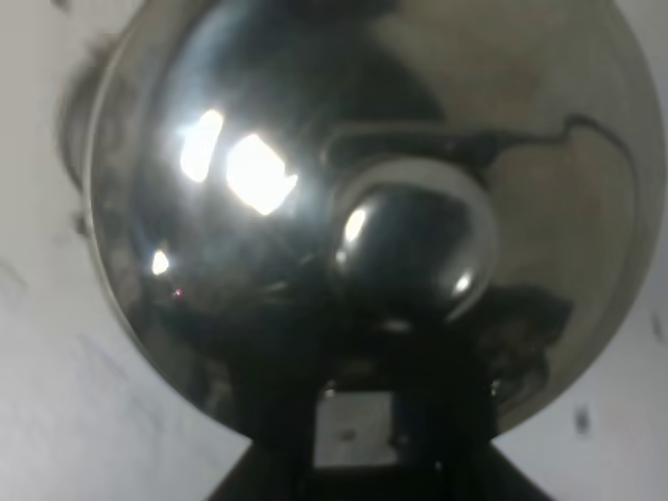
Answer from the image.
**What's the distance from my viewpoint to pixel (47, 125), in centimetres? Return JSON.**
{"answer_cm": 29.4}

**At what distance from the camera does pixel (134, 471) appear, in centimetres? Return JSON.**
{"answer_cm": 28.7}

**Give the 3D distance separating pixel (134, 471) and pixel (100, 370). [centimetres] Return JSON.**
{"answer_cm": 4.8}

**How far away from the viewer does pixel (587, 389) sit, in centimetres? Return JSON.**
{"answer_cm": 30.9}

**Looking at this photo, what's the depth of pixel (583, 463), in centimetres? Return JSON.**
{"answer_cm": 30.7}

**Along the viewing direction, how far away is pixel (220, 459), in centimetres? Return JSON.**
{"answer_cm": 29.0}

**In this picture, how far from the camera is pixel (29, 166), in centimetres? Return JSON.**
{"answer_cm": 29.2}

